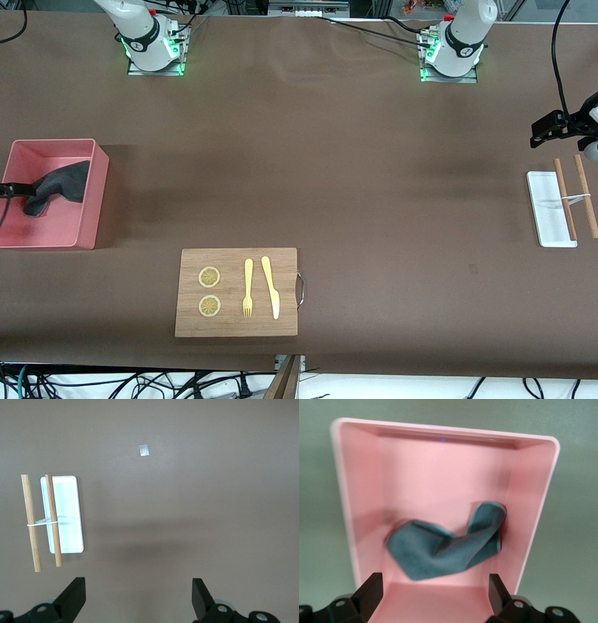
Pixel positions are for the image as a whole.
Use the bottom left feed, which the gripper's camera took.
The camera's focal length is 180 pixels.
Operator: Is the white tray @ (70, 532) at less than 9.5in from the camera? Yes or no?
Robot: No
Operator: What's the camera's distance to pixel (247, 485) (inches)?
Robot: 21.5in
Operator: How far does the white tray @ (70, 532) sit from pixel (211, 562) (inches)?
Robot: 18.2in
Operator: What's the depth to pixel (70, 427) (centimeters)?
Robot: 51.8cm
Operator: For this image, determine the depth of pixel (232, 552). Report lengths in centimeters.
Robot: 58.2cm
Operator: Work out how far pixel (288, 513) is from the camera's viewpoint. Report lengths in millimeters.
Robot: 562mm
